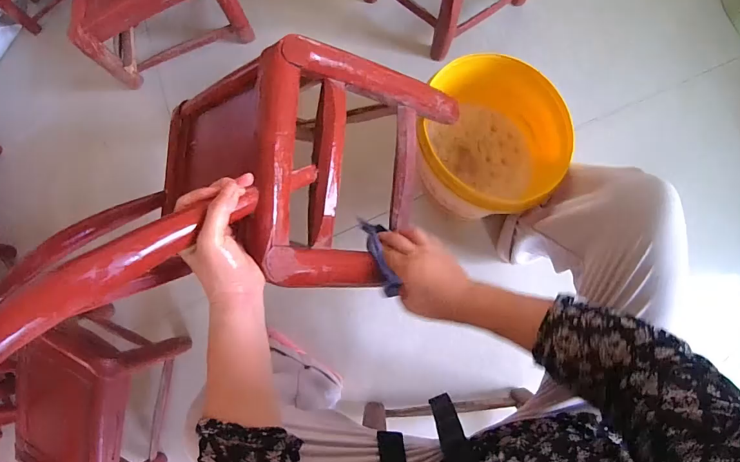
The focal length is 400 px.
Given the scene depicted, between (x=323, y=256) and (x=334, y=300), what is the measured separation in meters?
0.379

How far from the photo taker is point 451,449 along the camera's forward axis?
38.7 cm

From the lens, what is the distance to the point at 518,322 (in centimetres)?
37.2

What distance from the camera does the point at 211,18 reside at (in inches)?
36.06

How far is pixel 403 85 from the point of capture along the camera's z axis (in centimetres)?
49.1

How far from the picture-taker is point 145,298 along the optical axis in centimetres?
81.2

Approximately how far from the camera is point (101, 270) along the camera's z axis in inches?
10.23

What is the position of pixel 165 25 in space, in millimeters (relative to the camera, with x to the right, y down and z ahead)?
(-598, -623, 956)

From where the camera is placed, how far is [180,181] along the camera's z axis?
60.1cm

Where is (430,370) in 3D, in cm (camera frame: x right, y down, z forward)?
(13.0, 28.9, 78.9)

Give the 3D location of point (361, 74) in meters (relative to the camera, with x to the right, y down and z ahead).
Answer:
(-0.008, -0.183, 0.439)

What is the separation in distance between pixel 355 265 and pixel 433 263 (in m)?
0.091

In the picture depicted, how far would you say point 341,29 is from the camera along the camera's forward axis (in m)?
1.247

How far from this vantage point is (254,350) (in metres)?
0.342

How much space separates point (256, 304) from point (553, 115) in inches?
22.66
